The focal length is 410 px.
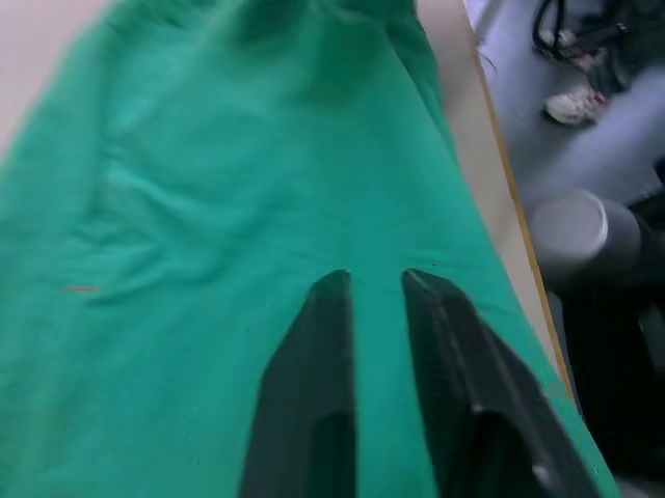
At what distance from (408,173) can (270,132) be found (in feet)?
0.21

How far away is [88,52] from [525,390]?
0.743 ft

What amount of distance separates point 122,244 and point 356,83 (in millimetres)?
126

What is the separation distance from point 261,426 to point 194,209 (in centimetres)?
11.6

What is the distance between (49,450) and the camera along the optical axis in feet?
0.39

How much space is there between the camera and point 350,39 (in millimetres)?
201

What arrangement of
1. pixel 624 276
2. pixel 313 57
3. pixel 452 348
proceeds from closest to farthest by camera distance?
pixel 452 348 → pixel 313 57 → pixel 624 276

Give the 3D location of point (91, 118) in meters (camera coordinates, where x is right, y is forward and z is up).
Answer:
(-0.101, 0.173, 0.056)

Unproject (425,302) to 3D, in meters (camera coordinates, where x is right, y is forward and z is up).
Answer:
(0.018, 0.076, -0.010)

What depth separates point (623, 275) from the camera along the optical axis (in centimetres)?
31.9

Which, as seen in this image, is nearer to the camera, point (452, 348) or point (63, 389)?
point (452, 348)

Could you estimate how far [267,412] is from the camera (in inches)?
2.40

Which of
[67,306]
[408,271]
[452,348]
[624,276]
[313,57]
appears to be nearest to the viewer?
[452,348]

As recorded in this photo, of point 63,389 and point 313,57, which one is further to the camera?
point 313,57

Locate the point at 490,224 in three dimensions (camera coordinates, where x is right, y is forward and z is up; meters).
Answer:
(0.077, 0.193, 0.012)

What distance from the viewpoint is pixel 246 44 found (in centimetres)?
20.1

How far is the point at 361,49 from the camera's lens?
200 millimetres

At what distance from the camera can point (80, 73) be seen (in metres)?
0.18

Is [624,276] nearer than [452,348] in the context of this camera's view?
No

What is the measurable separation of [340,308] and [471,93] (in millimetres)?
218

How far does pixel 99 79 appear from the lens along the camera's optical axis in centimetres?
18.4

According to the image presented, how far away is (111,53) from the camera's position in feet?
0.64

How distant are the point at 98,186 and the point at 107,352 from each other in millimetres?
69
